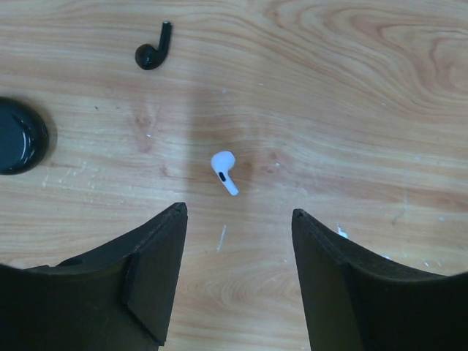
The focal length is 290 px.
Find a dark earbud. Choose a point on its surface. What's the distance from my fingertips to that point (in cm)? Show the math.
Where the fingertips would meet: at (237, 213), depth: about 14.9 cm
Dark earbud: at (148, 58), depth: about 17.5 cm
Ahead = object depth - fingertip depth = 17.5 - 14.9 = 2.6 cm
Right of the fingertips: about -5.5 cm
Down from the fingertips: about -9.3 cm
Distance = sqrt(ahead^2 + right^2 + down^2) = sqrt(2.6^2 + (-5.5)^2 + (-9.3)^2) = 11.1 cm
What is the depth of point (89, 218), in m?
0.208
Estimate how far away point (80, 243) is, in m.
0.212
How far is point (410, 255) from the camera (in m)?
0.230
